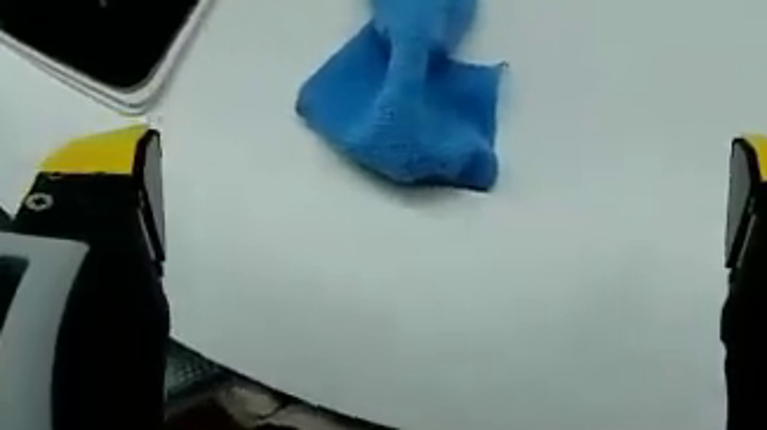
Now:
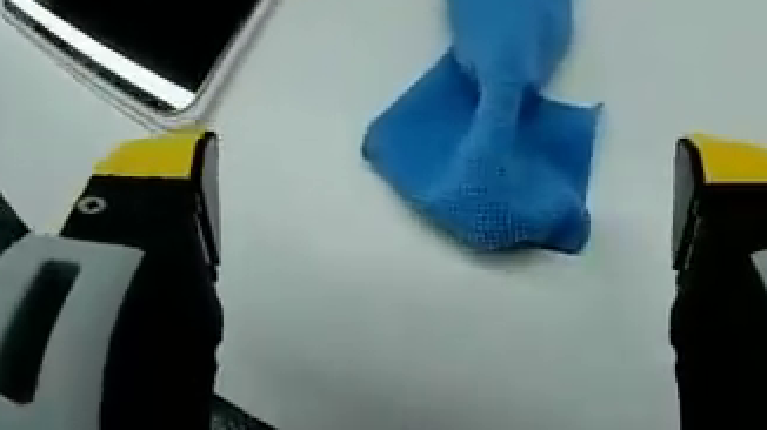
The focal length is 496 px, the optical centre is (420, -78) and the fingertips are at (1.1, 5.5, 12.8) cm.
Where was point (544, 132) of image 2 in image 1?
[453, 88]
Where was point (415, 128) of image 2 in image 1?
[340, 86]
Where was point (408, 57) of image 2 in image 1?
[334, 28]
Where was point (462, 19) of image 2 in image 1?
out of view
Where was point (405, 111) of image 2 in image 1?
[332, 73]
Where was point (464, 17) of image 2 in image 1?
out of view
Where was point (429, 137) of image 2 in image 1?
[353, 93]
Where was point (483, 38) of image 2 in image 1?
[396, 8]
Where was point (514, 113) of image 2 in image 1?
[422, 68]
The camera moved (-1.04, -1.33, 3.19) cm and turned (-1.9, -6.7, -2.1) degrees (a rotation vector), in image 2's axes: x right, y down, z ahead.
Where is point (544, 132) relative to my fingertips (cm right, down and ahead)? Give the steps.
Match in image 1: (453, 88)
Lens distortion: too large to triangulate
Depth by eye ~ 16.1 cm
Right of the camera ~ 4.4 cm
Down from the camera ~ 7.5 cm
Offset = (right, down, depth) - fingertips = (4.4, 7.5, 16.1) - (1.1, 5.5, 12.8) = (3.3, 2.0, 3.3) cm
Would the fingertips close on that exact spot? no
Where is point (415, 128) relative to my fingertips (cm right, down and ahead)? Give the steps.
Match in image 1: (340, 86)
Lens distortion: small
Corrected for the turn = (340, 86) rotated by (1.9, 6.7, 2.1) degrees = (394, 64)
Parallax in y = 64 - 128 = -64 px
Pixels from centre = 64 - (-78) = 142 px
Depth = (focal length * move down - pixels from centre * move ahead) / parallax = (496 * (-1.33) - 142 * 3.19) / (-64) = (-659.68 - 452.98) / (-64) = -1112.66 / (-64) = 17.4 cm
Right of the camera ~ -0.2 cm
Down from the camera ~ 7.7 cm
Offset = (right, down, depth) - fingertips = (-0.2, 7.7, 17.4) - (1.1, 5.5, 12.8) = (-1.3, 2.2, 4.6) cm
Would the fingertips close on that exact spot? no
